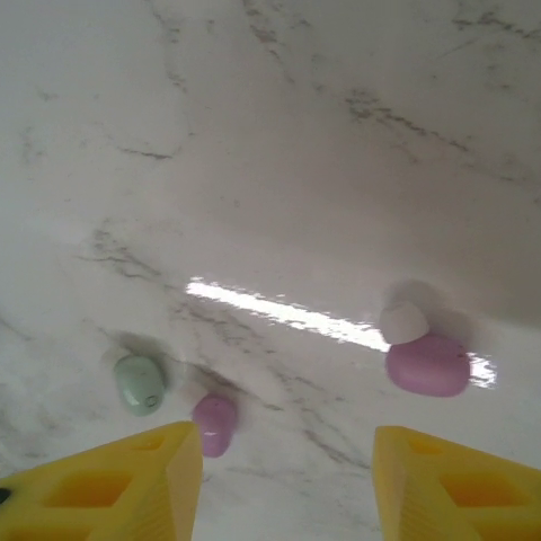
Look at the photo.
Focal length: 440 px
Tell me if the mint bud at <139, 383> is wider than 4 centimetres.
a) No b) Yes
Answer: a)
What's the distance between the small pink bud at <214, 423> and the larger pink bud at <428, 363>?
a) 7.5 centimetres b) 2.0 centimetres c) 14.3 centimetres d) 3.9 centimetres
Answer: a)
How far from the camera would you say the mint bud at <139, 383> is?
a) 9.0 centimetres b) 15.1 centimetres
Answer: b)
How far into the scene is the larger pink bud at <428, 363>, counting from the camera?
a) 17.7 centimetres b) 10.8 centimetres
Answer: b)
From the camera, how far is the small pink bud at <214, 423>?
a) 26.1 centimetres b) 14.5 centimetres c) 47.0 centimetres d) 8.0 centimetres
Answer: b)
